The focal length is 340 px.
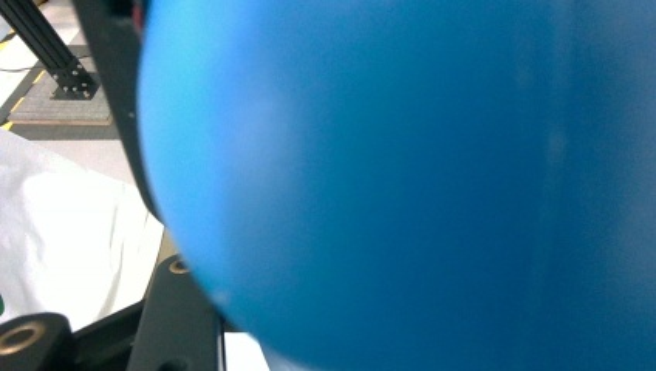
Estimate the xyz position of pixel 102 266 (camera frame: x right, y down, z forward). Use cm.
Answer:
(-23.2, 8.4, 34.5)

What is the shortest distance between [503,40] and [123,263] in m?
0.42

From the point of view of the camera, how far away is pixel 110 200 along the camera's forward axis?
394 mm

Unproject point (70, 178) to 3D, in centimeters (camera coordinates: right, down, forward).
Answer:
(-28.7, -0.7, 37.3)

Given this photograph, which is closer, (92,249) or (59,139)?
(92,249)

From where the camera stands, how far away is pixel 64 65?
1.23 metres

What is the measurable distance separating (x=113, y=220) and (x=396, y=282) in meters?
0.42

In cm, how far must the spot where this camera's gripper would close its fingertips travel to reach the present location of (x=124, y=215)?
37.7

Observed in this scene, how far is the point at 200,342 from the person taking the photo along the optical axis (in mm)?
65

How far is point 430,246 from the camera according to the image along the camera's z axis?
5.2 cm

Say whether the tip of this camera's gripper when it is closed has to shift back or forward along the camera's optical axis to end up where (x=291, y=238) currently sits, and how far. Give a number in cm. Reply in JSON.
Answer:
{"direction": "back", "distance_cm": 5.6}

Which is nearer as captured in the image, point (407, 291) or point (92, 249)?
point (407, 291)

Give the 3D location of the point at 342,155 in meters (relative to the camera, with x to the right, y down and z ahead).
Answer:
(0.002, -0.004, 0.050)

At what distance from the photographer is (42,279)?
0.994 ft

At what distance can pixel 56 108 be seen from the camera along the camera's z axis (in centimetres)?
123.5

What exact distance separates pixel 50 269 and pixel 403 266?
379 mm

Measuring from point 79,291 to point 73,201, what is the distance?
0.10 m

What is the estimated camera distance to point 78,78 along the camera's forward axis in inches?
51.19

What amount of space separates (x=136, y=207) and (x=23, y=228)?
0.11m

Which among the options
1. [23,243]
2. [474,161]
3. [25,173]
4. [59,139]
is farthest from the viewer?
[59,139]

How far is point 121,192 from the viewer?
412 mm

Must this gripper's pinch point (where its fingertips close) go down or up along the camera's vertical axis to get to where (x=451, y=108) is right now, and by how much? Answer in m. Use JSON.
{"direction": "up", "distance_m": 0.017}

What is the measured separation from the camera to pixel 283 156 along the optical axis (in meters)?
0.05

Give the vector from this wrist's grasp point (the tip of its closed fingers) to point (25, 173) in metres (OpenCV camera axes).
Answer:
(-0.320, -0.018, 0.231)

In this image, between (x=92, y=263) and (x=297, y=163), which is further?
(x=92, y=263)

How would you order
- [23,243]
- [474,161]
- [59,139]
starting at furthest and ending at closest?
[59,139] > [23,243] > [474,161]

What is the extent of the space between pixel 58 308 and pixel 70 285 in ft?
0.07
